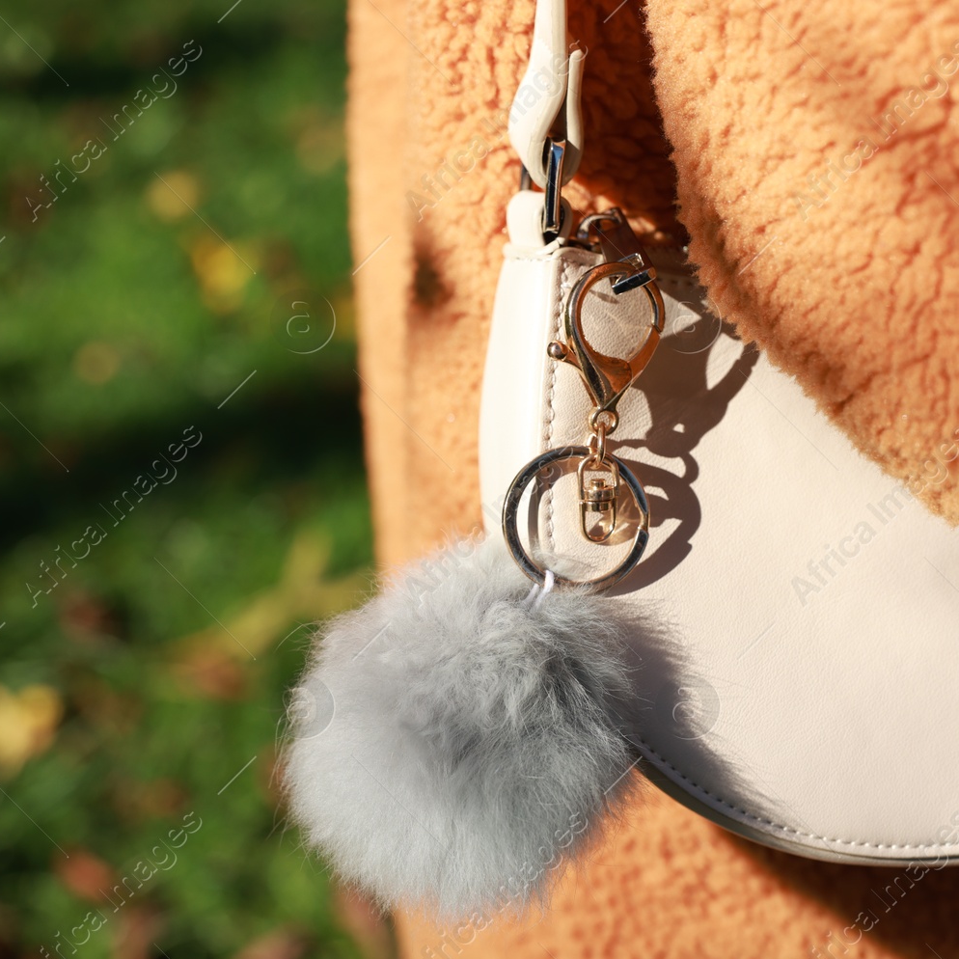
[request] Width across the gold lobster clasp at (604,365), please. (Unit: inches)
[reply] about 0.8 in
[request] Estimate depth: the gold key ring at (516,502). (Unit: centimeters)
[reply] about 26.7 cm
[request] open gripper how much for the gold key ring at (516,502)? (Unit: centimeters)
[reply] about 3.1 cm
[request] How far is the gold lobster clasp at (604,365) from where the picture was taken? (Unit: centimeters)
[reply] about 26.6 cm
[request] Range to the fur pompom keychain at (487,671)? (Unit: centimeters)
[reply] about 25.1 cm
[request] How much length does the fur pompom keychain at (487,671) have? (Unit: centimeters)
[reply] about 14.1 cm
